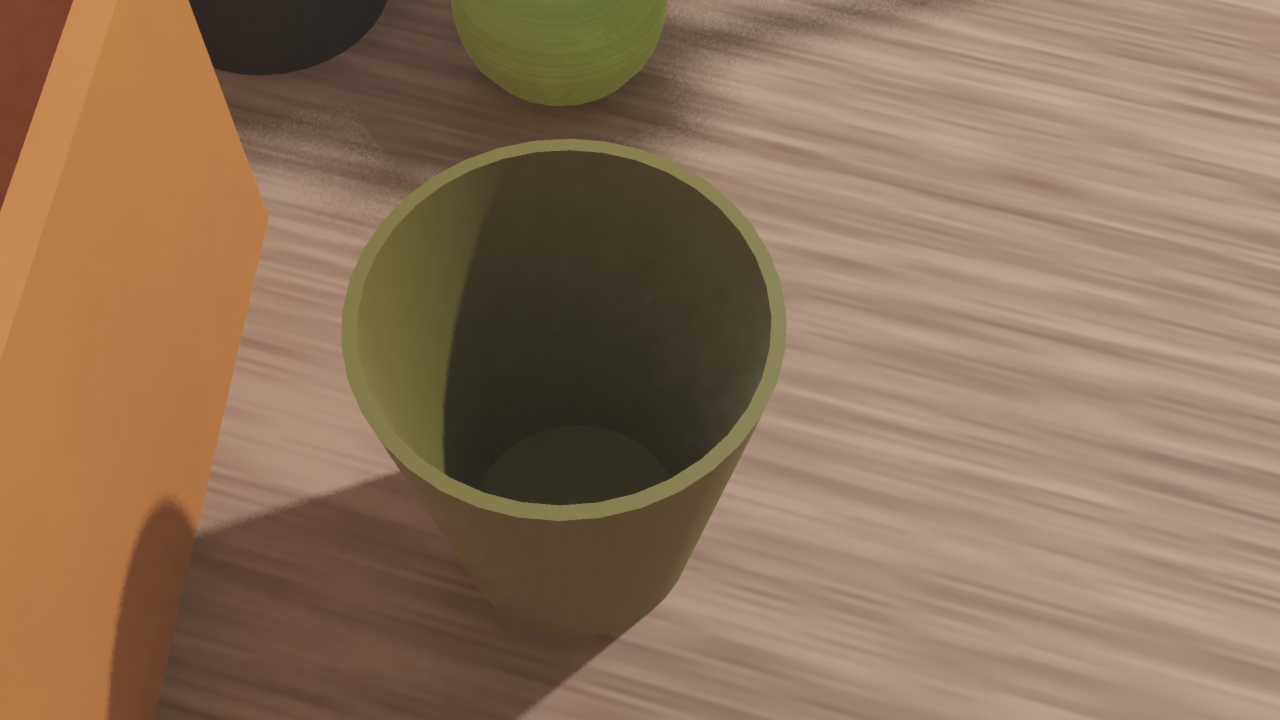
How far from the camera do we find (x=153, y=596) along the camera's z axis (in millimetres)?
329

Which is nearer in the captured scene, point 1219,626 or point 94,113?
point 94,113

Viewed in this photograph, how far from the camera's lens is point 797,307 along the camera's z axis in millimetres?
395

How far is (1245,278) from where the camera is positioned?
403mm

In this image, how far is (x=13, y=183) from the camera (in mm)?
264

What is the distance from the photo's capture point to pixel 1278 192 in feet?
1.373

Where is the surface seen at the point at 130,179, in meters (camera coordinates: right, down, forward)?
(-0.110, -0.039, 0.300)

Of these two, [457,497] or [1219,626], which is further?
[1219,626]

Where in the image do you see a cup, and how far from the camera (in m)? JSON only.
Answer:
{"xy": [566, 369], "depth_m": 0.350}

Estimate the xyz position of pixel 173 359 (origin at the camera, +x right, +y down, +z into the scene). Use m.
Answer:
(-0.112, 0.000, 0.334)

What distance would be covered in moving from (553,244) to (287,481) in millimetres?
108

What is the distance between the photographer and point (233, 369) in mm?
382

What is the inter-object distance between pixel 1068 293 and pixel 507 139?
0.172 m

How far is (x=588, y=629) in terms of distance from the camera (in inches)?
13.32

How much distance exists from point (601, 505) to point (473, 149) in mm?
198

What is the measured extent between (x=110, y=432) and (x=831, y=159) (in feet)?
0.739

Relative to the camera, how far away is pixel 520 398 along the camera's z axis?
0.354 metres

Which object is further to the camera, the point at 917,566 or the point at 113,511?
the point at 917,566
